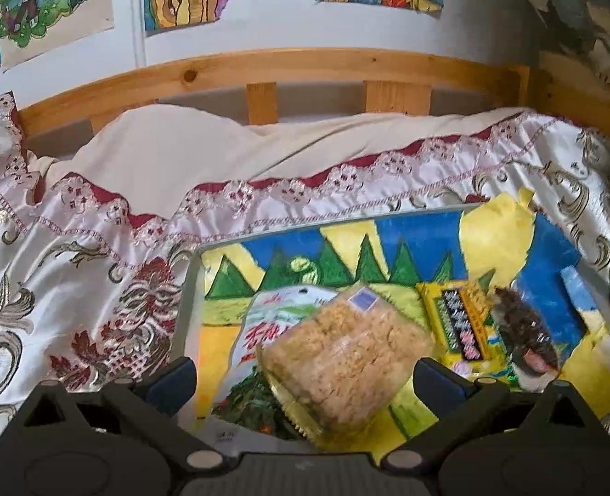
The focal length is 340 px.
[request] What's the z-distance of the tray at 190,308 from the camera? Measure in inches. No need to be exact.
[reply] That's 10 in.
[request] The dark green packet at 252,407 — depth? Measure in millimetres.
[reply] It's about 181 mm away.
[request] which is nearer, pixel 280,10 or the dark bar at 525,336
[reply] I'd say the dark bar at 525,336.
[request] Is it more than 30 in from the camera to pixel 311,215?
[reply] Nope.
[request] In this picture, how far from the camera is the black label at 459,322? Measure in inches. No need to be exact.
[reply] The black label at 459,322 sits about 9 in away.
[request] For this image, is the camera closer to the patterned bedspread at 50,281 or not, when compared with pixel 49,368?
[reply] Nope.
